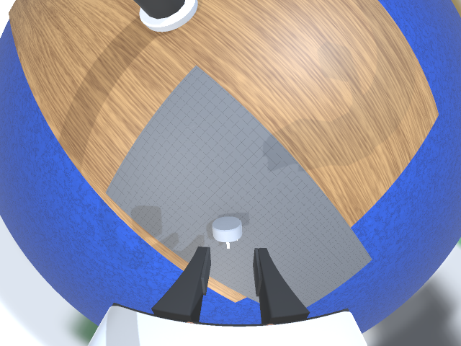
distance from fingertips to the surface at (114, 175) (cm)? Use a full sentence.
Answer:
Right now, the surface at (114, 175) is 25.3 cm from the gripper tips.
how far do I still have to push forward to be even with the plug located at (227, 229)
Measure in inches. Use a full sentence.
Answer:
The forward distance from the fingertips along the tool axis to the plug located at (227, 229) is 4.4 in.
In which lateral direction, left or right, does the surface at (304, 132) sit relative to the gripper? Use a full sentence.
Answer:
To center on the surface at (304, 132), the arm must translate right.
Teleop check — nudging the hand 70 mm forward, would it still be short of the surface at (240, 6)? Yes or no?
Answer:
yes
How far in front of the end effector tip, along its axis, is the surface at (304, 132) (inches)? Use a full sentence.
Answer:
In the pointing direction, the distance still to close between the jaws and the surface at (304, 132) is 5.7 in.
